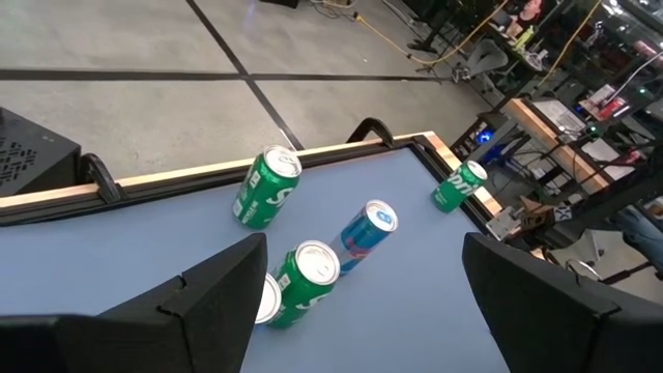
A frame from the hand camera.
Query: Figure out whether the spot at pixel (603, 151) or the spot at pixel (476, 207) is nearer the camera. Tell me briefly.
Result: The spot at pixel (476, 207) is nearer the lens.
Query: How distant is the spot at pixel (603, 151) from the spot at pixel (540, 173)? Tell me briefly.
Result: It comes to 0.91 m.
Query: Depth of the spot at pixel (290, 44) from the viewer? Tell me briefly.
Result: The camera is 2.65 m from the spot at pixel (290, 44).
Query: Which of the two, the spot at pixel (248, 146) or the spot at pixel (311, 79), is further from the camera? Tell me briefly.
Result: That's the spot at pixel (311, 79).
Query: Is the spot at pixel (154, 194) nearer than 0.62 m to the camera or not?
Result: Yes
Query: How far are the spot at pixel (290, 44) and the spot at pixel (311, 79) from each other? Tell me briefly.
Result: Roughly 0.43 m in a straight line.
